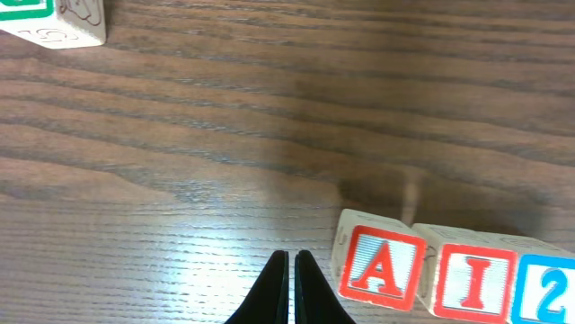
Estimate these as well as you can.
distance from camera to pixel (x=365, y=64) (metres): 0.14
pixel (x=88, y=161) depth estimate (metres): 0.14
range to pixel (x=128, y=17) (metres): 0.14
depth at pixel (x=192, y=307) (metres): 0.15
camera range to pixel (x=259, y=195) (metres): 0.14
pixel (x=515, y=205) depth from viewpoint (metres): 0.14
